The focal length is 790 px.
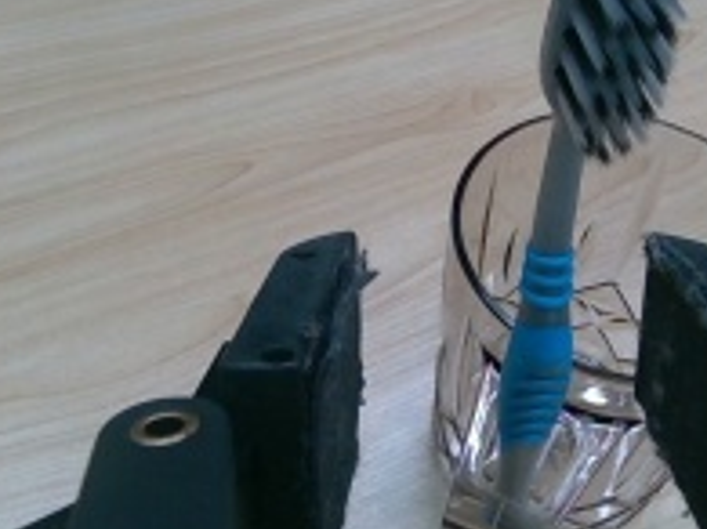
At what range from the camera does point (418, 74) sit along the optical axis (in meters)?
0.354

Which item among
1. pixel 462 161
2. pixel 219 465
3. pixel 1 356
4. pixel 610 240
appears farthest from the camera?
pixel 462 161

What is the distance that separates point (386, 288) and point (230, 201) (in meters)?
0.072

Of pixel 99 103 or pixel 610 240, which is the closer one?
pixel 610 240

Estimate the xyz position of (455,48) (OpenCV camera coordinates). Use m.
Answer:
(0.048, -0.101, 0.366)

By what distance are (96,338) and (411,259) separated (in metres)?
0.111

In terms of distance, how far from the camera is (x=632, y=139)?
78mm

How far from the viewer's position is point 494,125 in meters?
0.333

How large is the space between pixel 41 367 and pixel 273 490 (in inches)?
8.00

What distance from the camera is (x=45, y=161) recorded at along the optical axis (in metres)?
0.318

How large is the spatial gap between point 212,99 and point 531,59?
147 mm

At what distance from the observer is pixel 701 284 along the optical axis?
0.089 meters

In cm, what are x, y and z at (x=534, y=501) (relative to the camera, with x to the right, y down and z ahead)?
(3.6, 4.7, 15.4)

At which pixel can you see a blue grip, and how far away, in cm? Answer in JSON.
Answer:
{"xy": [538, 327], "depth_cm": 13.0}

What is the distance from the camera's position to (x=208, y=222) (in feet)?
0.980

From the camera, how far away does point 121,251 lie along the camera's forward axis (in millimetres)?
291

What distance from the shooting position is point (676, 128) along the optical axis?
0.185 m

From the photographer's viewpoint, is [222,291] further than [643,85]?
Yes
